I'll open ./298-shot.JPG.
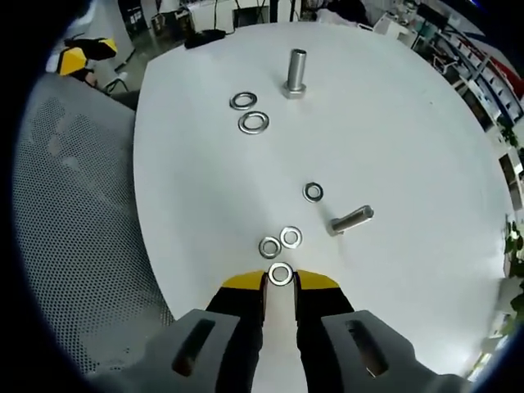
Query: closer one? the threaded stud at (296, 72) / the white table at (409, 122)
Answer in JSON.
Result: {"result": "threaded stud"}
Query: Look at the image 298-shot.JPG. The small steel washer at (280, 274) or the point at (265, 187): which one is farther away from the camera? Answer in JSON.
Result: {"result": "point at (265, 187)"}
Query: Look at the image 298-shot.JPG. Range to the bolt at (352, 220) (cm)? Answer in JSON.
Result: {"result_cm": 11.1}
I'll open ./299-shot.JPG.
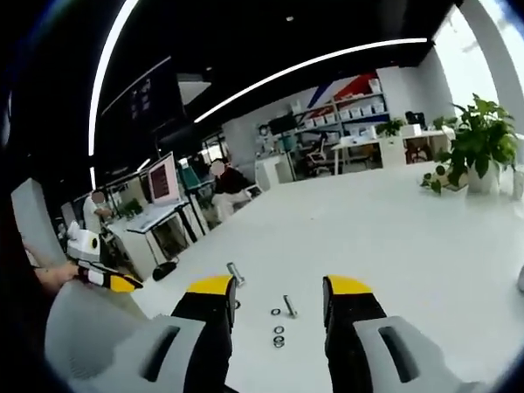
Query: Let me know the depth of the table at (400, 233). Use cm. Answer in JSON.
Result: {"result_cm": 40.1}
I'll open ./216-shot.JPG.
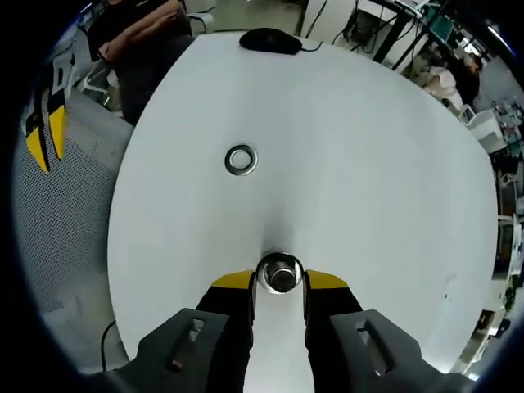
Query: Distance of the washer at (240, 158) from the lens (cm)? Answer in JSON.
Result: {"result_cm": 19.0}
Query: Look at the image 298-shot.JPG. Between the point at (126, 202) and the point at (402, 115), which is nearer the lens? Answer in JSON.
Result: {"result": "point at (126, 202)"}
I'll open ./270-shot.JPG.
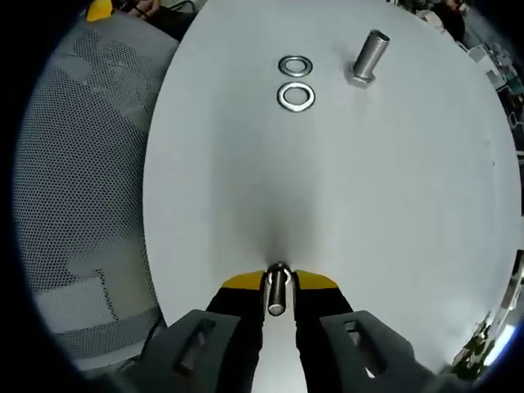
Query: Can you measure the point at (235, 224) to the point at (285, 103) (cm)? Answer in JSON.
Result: {"result_cm": 11.7}
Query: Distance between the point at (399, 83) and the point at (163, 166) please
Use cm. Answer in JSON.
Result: {"result_cm": 29.6}
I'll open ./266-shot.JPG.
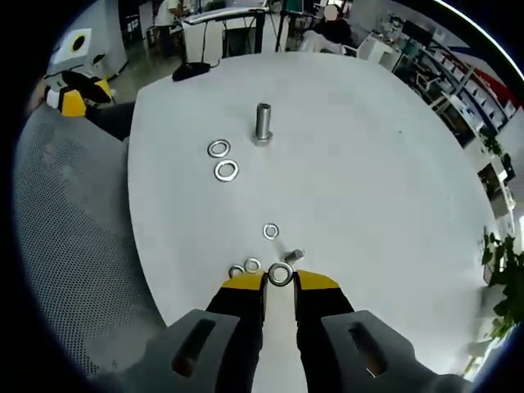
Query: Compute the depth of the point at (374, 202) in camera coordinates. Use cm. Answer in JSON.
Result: {"result_cm": 24.7}
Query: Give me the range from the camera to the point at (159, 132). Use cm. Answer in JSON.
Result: {"result_cm": 26.5}
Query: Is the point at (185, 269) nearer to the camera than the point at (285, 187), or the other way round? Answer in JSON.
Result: {"result": "point at (185, 269)"}
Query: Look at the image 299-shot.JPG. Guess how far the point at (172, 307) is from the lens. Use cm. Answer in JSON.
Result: {"result_cm": 40.1}
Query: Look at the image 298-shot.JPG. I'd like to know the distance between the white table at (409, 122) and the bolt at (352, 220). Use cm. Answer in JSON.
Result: {"result_cm": 25.2}
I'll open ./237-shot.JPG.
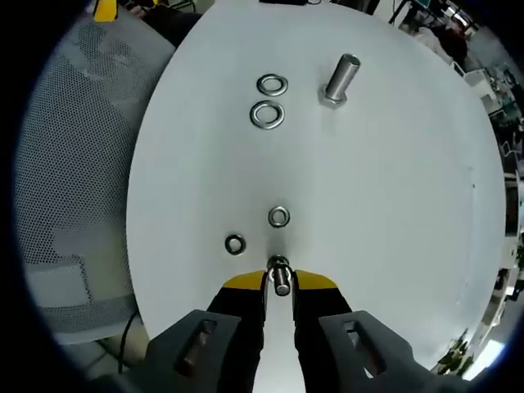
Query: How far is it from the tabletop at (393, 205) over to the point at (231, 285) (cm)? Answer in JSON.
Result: {"result_cm": 18.4}
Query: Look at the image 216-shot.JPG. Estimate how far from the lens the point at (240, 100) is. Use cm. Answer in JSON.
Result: {"result_cm": 20.7}
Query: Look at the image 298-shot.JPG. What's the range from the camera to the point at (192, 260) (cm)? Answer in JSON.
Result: {"result_cm": 14.1}
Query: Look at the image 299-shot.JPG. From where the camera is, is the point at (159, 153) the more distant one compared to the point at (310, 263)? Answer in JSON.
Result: {"result": true}
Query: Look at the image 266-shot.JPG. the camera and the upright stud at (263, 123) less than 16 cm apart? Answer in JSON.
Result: {"result": false}
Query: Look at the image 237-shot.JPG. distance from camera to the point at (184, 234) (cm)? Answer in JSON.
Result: {"result_cm": 15.3}
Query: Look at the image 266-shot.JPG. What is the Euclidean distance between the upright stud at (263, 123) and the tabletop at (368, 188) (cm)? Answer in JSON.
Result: {"result_cm": 19.6}
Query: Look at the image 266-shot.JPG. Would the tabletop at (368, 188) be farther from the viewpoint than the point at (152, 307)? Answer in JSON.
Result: {"result": true}
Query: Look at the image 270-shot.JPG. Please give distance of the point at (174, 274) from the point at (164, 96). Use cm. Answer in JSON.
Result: {"result_cm": 20.8}
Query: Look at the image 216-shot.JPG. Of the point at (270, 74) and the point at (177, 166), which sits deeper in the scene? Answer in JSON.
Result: {"result": "point at (270, 74)"}
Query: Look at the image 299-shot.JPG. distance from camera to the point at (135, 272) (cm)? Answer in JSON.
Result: {"result_cm": 203.0}
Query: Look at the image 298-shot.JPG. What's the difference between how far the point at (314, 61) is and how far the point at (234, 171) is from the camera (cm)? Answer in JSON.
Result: {"result_cm": 8.1}
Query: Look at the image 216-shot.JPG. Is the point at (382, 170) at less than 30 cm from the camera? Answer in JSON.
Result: {"result": true}
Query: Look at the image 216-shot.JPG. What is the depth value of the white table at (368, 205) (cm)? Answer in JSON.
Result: {"result_cm": 19.2}
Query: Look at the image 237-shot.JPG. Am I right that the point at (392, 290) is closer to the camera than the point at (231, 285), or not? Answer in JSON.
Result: {"result": false}
